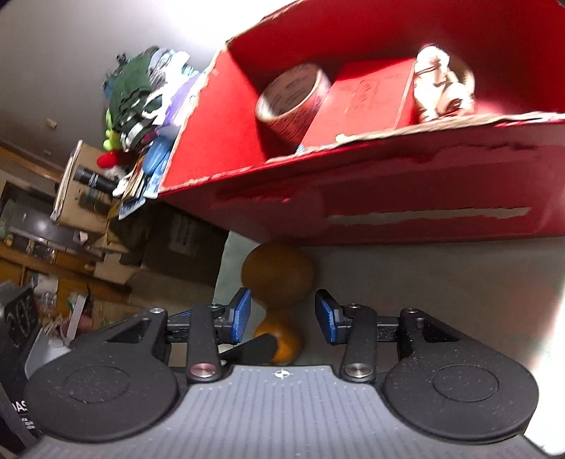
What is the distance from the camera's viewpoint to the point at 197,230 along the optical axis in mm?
1349

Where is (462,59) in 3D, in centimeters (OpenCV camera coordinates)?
(17.7, -16.8, 17.5)

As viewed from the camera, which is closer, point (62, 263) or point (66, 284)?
point (66, 284)

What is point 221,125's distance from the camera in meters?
0.223

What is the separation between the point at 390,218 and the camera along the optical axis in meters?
0.138

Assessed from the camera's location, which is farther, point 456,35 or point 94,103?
point 94,103

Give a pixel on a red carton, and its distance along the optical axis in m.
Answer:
(364,99), 0.196 m

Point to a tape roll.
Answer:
(293, 101)

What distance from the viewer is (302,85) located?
272mm

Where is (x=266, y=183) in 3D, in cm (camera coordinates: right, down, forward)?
(-0.8, -2.2, 12.4)

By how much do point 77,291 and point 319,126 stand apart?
7.969 ft

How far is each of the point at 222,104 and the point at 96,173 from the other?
0.765 meters

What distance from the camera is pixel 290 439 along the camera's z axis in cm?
3.6

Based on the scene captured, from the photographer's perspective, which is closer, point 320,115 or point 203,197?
point 203,197

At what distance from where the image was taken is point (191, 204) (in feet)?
0.584

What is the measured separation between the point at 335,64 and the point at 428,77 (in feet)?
0.355

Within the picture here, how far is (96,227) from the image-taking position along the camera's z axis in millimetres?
931

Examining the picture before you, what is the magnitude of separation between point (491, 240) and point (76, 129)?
1.748m

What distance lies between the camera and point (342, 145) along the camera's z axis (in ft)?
0.292
